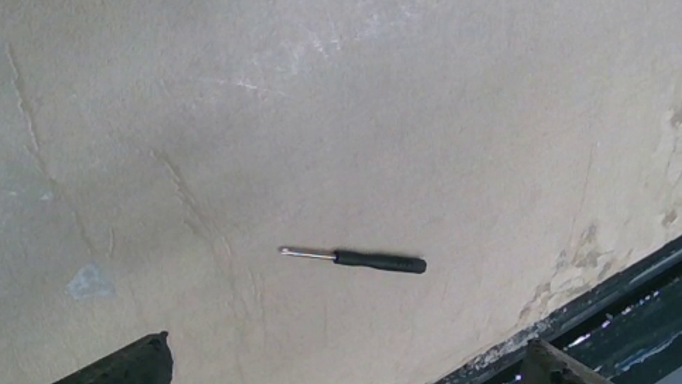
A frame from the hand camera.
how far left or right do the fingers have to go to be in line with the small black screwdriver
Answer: Right by 0.1 cm.
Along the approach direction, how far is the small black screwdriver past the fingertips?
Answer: 11.6 cm.
